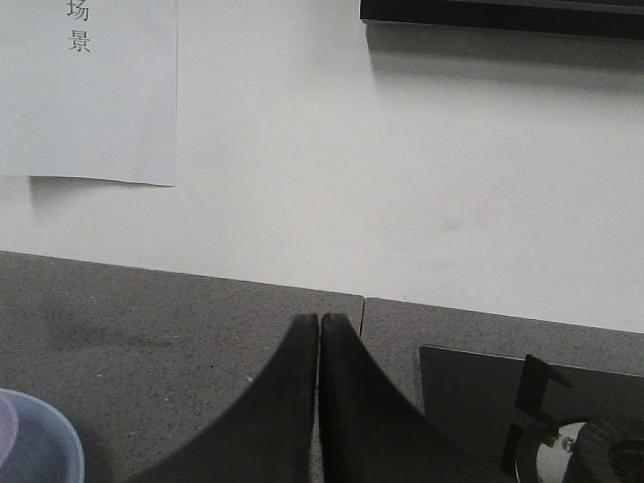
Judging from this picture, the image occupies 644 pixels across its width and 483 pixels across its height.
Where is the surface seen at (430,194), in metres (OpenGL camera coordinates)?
(0.123, 0.039, -0.572)

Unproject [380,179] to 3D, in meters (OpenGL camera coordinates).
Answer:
(0.067, 0.056, -0.575)

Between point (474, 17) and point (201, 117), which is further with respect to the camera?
point (201, 117)

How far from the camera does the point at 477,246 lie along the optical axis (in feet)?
1.915

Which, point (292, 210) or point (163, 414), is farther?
point (292, 210)

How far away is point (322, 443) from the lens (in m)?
0.106

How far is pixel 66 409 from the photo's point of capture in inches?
15.83

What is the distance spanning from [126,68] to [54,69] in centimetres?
8.8

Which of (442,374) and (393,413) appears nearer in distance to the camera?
(393,413)

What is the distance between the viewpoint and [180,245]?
642mm

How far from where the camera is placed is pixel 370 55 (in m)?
0.533

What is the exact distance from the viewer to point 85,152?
61.2 cm

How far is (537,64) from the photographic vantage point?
0.513 metres

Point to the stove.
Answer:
(565, 401)

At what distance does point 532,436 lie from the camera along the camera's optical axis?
0.392m

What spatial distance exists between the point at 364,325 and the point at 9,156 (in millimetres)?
486

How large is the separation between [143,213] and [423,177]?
351mm

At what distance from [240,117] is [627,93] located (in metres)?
0.409
